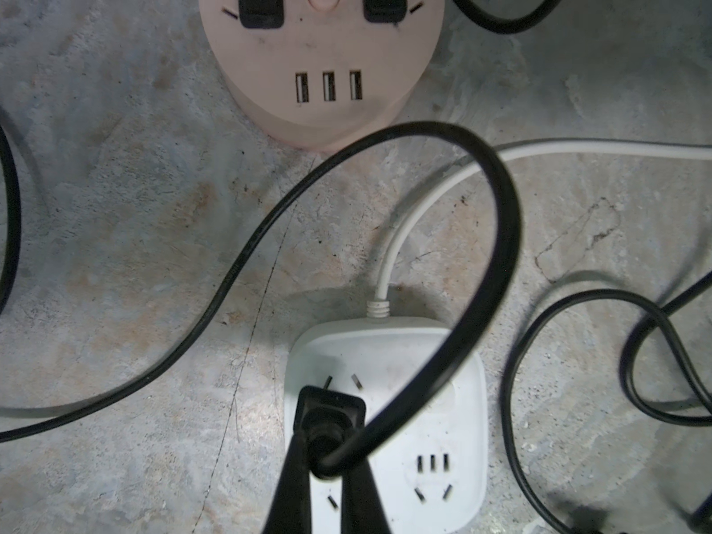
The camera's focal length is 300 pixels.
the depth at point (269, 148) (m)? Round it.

Close to 0.16 m.

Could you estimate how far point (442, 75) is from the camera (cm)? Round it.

Approximately 17 cm.

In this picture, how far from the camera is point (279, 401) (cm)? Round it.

It's 16 cm away.

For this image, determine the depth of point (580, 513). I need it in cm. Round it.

Roughly 19 cm from the viewpoint.

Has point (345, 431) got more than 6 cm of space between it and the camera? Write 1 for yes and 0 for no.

1

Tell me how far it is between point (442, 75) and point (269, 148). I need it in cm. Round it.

It comes to 10 cm.

